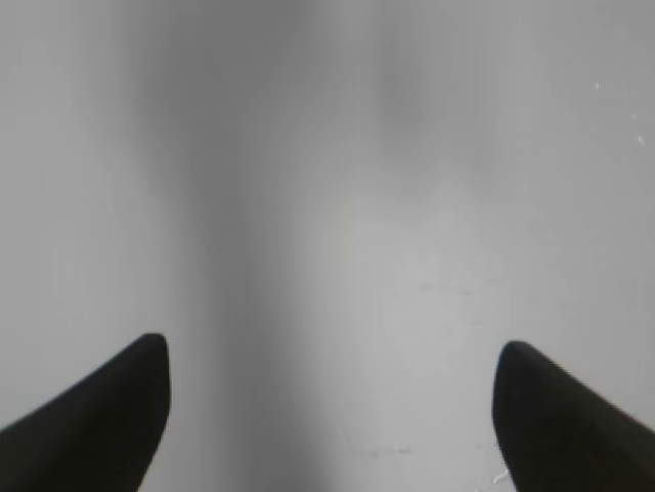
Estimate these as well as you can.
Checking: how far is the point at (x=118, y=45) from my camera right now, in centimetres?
23.5 centimetres
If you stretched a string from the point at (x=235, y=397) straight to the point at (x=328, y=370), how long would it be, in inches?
2.0 inches
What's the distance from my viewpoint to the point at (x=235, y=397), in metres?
0.259 metres
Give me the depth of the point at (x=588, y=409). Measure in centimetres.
8.8 centimetres
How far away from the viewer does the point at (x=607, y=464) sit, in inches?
3.0 inches
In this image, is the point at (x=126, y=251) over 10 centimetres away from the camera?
Yes
